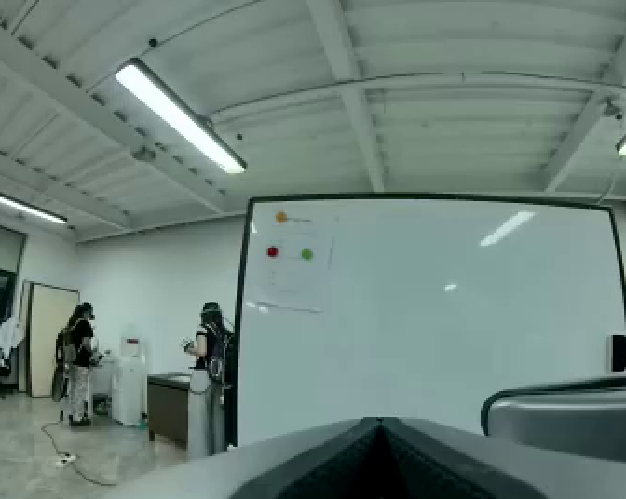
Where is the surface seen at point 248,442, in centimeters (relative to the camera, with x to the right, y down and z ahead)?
(-20.3, 53.1, 69.2)

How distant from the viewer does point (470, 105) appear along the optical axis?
69.17 inches

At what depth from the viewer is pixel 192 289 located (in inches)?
144.90

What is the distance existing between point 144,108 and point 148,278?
2.64 meters

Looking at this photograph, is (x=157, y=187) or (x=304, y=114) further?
(x=157, y=187)

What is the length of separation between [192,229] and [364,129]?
9.559 feet

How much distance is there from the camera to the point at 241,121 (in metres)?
2.28

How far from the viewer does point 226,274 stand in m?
3.57

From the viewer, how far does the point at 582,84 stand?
1056 millimetres

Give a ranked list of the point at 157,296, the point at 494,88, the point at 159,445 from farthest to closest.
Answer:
the point at 157,296 → the point at 159,445 → the point at 494,88

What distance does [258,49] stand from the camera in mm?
1601

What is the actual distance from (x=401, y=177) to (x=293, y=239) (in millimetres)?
2401

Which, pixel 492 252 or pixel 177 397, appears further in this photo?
pixel 177 397

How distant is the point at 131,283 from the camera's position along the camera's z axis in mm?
4090

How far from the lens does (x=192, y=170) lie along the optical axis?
3.05 meters

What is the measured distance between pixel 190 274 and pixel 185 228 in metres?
0.72

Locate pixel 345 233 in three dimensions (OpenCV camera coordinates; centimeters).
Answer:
(9.1, -4.6, 80.2)

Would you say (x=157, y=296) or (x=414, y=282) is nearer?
(x=414, y=282)

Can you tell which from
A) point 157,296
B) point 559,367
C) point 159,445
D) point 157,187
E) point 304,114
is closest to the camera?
point 559,367

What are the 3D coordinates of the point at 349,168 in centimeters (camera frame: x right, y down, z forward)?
(34.8, -82.4, 280.8)

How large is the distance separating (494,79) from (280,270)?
156.8 centimetres

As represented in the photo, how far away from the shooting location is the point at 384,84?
1.50m

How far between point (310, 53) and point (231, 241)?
8.378ft
